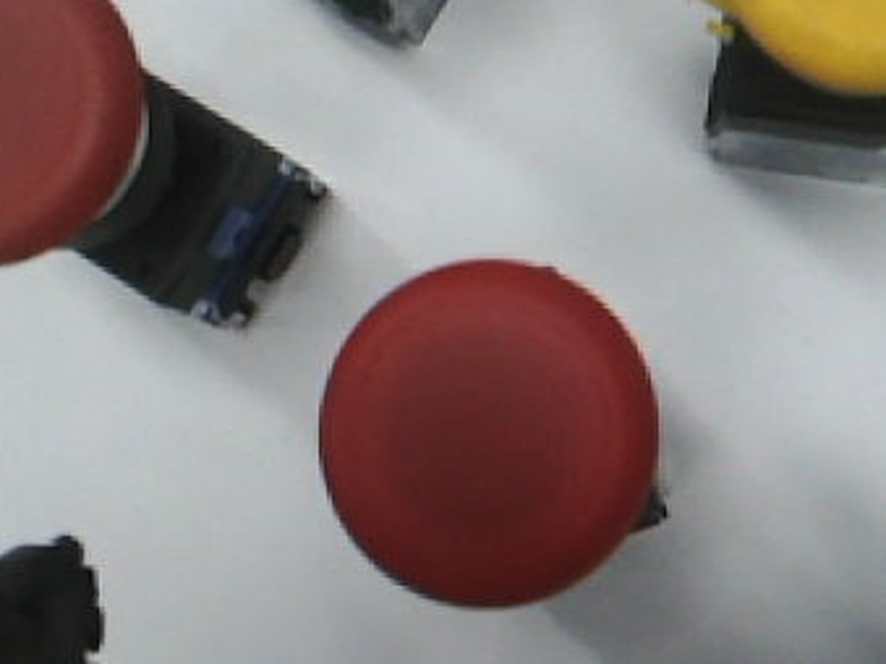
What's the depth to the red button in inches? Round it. 5 inches
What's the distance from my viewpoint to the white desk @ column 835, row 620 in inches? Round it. 8 inches
